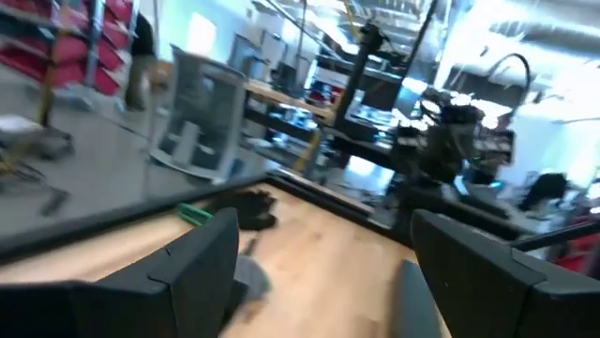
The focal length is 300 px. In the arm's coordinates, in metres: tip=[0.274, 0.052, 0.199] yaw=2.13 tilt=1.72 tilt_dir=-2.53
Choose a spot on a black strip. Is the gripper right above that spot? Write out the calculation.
Black strip: pixel (36, 240)
Spot straight below the gripper: below the picture
Gap right in the picture ~ -0.257 m
Gap up in the picture ~ 0.208 m
Picture right, in the arm's axes = (cos(yaw), sin(yaw)) = (cos(2.13), sin(2.13)) = (-0.531, 0.848)
Picture up, in the arm's axes = (-sin(yaw), cos(yaw)) = (-0.848, -0.531)
Move = gap right * picture right + gap up * picture up = -0.257 * (-0.531, 0.848) + 0.208 * (-0.848, -0.531) = (-0.040, -0.328) m
New position = tip + move = (0.274, 0.052) + (-0.040, -0.328) = (0.234, -0.276) m
Distance to move = sqrt((-0.040)**2 + (-0.328)**2) = 0.330 m
Lined up (within 0.02 m)? 0.330 >= 0.02, so no
